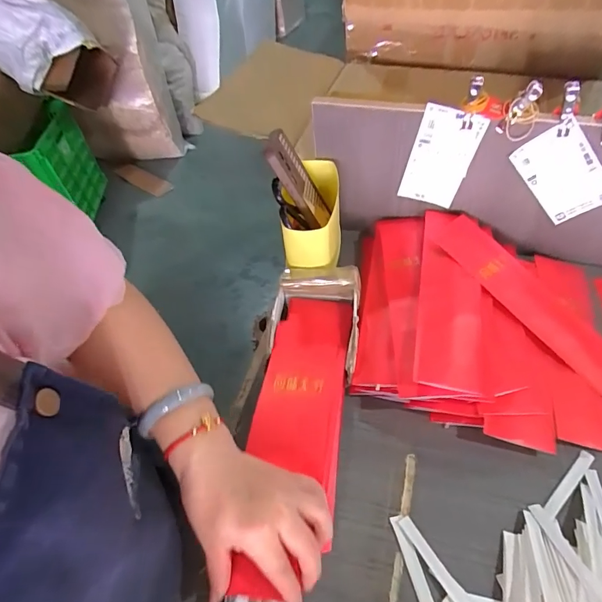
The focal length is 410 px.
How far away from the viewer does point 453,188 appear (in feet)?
1.81

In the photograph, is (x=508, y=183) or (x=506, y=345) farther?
(x=508, y=183)

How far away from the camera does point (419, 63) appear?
34.38 inches

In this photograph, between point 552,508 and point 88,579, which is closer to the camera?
point 88,579

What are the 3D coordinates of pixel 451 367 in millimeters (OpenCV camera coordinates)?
(163, 72, 427)

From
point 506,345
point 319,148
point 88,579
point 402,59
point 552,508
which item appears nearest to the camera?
point 88,579

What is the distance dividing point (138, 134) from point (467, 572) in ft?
7.19

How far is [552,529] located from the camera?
0.36 meters

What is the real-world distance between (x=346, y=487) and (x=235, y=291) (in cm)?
115.4

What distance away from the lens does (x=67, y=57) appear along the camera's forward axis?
147.4cm

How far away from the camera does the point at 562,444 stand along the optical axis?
1.338 ft

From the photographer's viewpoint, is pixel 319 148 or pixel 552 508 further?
pixel 319 148

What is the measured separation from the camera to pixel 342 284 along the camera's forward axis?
1.681 ft

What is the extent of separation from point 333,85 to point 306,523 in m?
0.84

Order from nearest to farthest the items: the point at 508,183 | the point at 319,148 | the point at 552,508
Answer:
the point at 552,508 < the point at 508,183 < the point at 319,148

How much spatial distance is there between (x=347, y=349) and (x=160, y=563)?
269 mm

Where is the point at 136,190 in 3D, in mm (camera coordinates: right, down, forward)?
(-769, -520, 2043)

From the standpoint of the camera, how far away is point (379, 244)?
591 millimetres

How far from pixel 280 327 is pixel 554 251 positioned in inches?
16.16

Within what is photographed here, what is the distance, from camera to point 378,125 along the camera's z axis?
0.52 meters

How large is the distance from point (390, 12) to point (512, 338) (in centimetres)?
72.0

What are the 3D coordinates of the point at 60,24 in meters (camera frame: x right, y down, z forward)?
(-0.735, -0.853, 1.369)

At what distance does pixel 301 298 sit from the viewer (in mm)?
541
